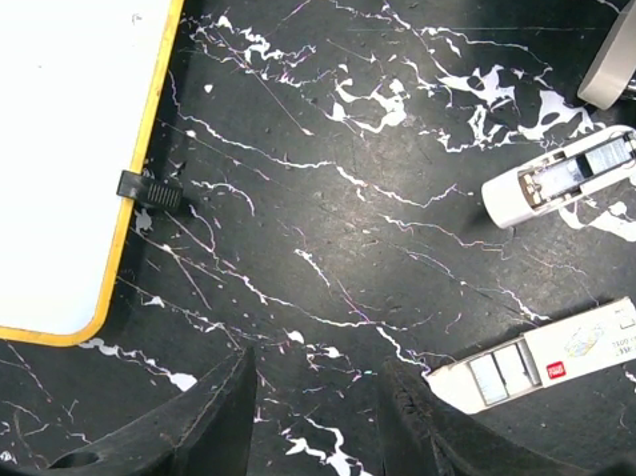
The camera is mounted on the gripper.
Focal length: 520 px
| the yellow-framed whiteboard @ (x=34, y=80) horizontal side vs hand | left |
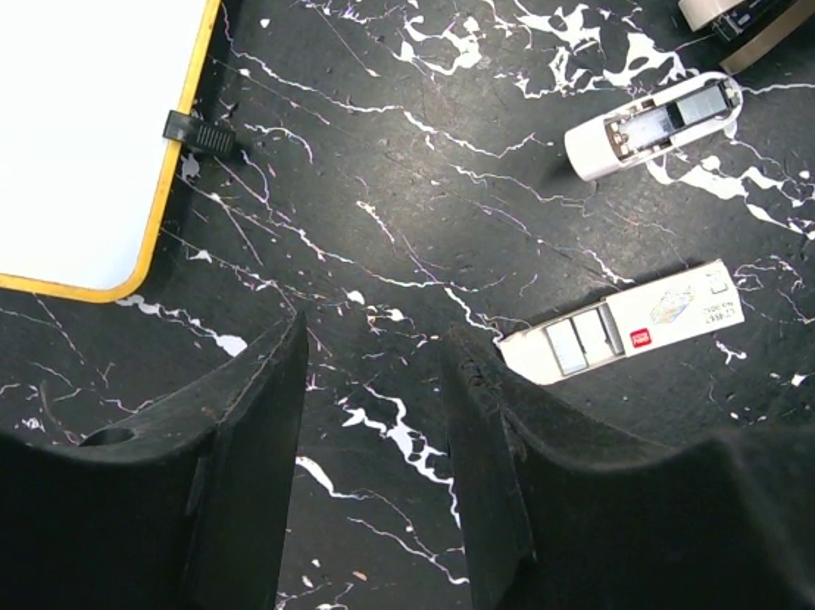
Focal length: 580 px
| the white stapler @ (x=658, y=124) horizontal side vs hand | right |
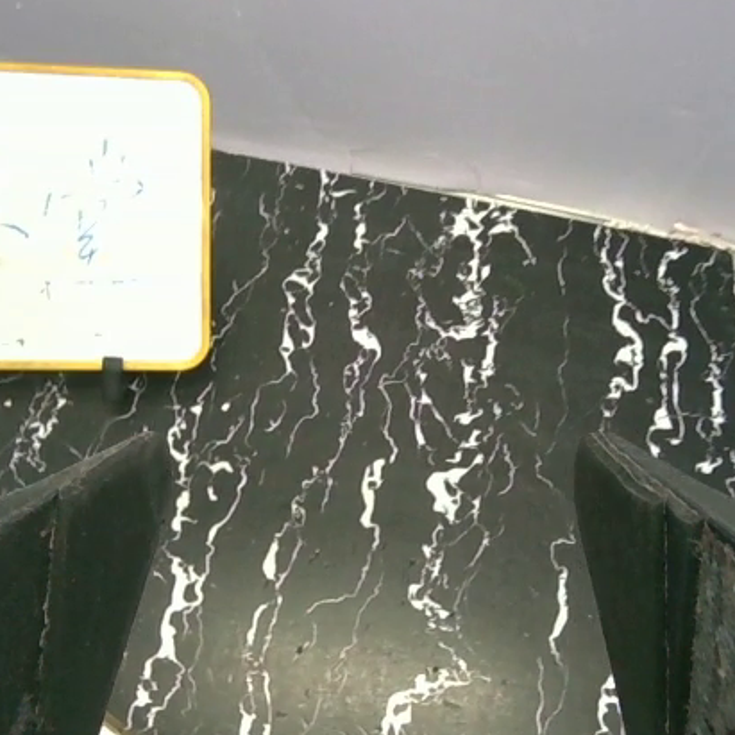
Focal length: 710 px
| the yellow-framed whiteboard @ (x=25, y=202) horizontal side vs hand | left |
